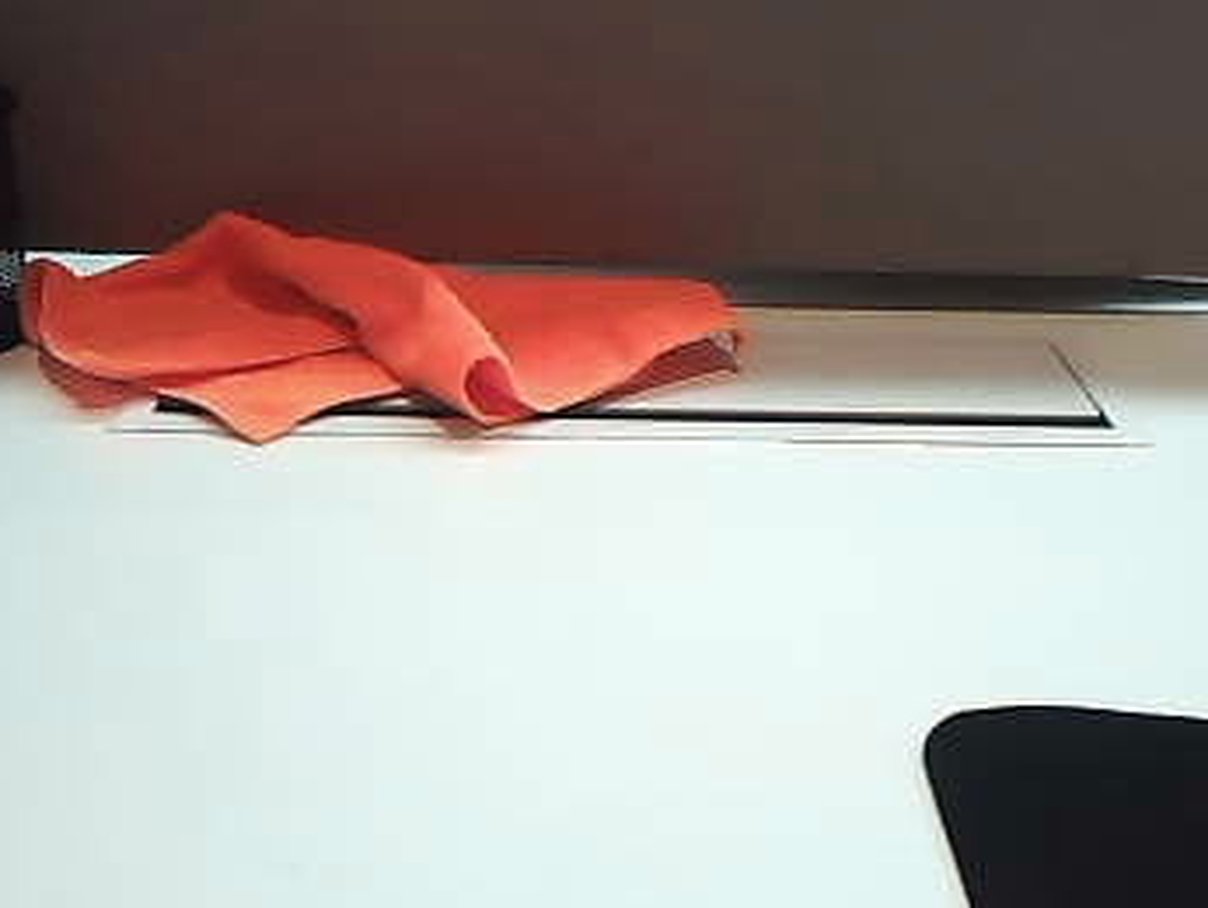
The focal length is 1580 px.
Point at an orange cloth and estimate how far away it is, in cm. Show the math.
Pixel: (378, 319)
Edge pixels: (23, 295), (658, 388)
Span in pixels = √((658 - 23)² + (388 - 295)²) = 642 px
Real span ≈ 26.4 cm
Depth = focal length · real span / span in pixels = 1580 · 26.4 / 642 = 65.0 cm
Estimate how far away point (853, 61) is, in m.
0.683
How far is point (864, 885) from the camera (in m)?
0.373
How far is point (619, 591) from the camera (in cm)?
49.5
